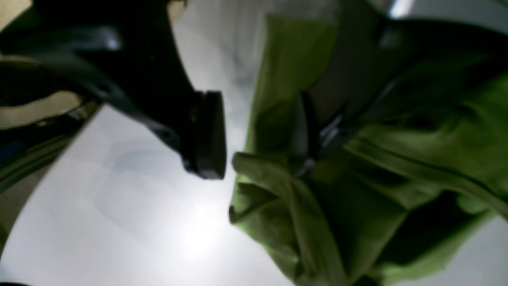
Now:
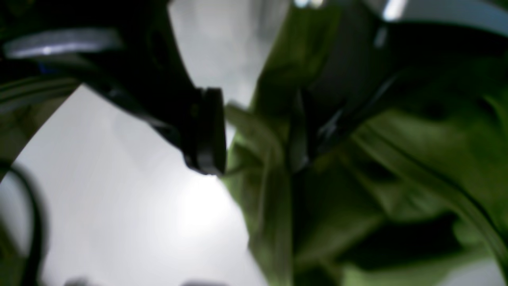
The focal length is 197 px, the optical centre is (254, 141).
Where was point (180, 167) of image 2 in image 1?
[184, 220]
